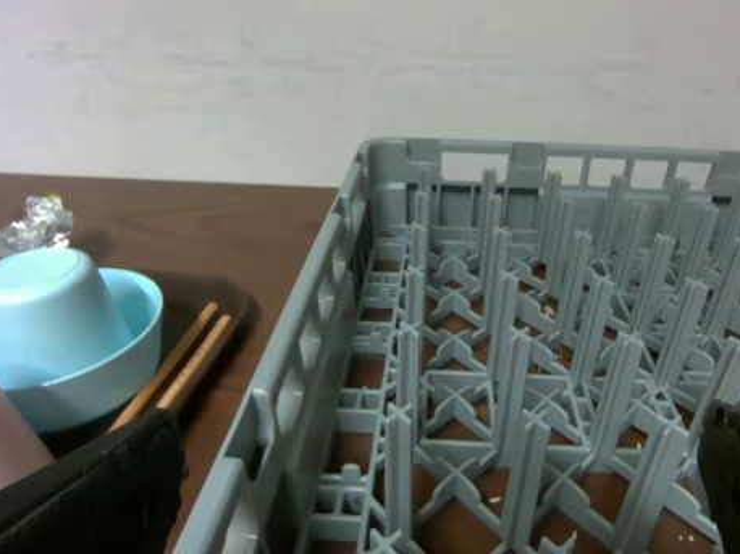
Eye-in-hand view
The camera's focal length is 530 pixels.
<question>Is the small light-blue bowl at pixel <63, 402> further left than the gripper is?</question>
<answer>yep</answer>
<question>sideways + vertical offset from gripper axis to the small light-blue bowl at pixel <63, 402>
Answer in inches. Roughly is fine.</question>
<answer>left: 8 in, down: 4 in</answer>
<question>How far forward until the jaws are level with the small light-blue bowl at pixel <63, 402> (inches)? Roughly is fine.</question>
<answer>around 6 in</answer>
